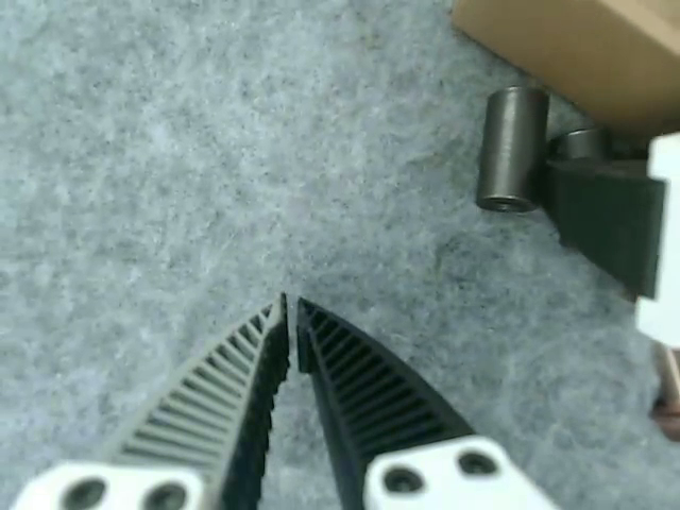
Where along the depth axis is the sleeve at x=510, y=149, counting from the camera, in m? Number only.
0.141

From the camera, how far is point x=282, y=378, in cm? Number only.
12.0

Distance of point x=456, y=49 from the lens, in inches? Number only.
6.1

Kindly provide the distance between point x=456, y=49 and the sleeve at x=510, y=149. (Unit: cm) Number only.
3.9

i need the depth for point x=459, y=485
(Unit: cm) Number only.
6.9

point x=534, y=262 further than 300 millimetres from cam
nope

